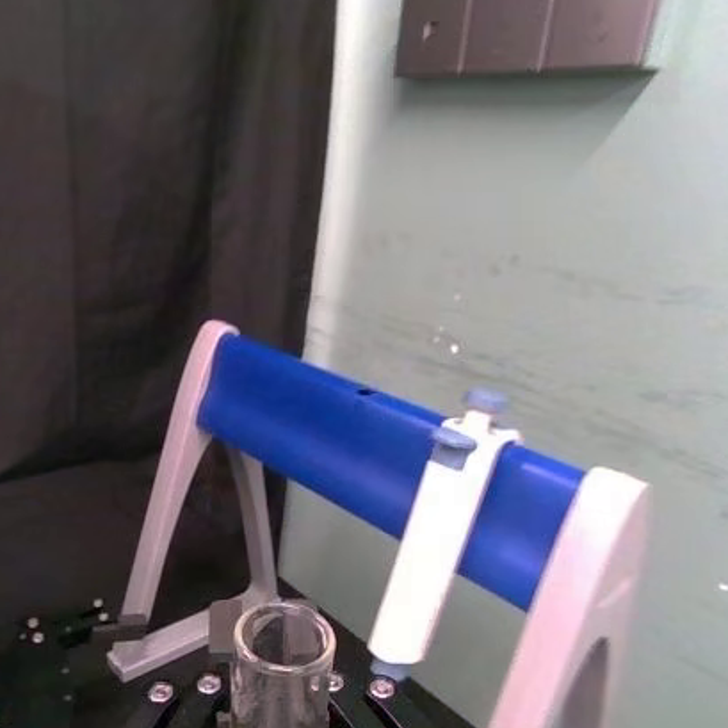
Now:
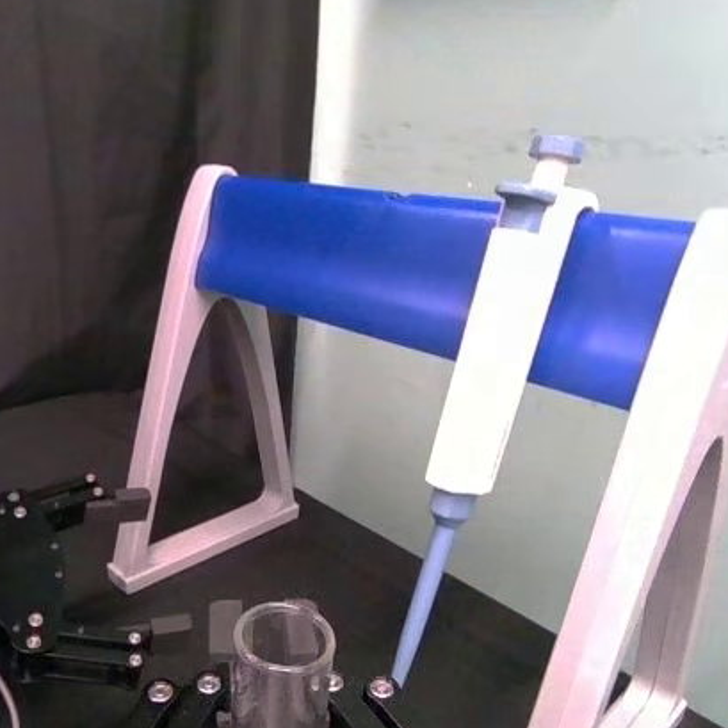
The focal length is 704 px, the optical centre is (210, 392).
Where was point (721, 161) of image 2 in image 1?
[675, 312]
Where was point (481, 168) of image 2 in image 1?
[468, 284]
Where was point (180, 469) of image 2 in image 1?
[179, 551]
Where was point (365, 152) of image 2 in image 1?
[366, 257]
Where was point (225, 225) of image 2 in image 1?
[224, 381]
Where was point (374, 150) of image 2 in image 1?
[374, 257]
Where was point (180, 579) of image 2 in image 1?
[171, 668]
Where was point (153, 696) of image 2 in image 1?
on the gripper
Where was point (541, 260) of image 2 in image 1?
[464, 493]
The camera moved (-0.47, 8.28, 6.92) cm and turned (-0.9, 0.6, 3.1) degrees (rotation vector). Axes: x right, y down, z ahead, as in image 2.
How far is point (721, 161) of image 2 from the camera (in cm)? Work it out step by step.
In image 1: (675, 312)
Lens distortion: small
Corrected for the turn = (675, 312) rotated by (0.9, -0.6, -3.1) degrees = (660, 277)
Parallax in y = 277 - 161 = 116 px
Pixels from centre = 277 - 392 = -115 px
Depth = (focal length · move down - pixels from centre · move ahead) / parallax = (704 · 8.28 - (-115) · 6.92) / 116 = (5829.12 - (-795.8)) / 116 = 6624.92 / 116 = 57.1 cm
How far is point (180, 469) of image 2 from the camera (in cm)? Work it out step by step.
In image 1: (179, 551)
Lens distortion: small
Corrected for the turn = (179, 551) rotated by (0.9, -0.6, -3.1) degrees = (180, 541)
Parallax in y = 541 - 469 = 72 px
Pixels from centre = 541 - 392 = 149 px
Depth = (focal length · move down - pixels from centre · move ahead) / parallax = (704 · 8.28 - 149 · 6.92) / 72 = (5829.12 - 1031.08) / 72 = 4798.04 / 72 = 66.6 cm
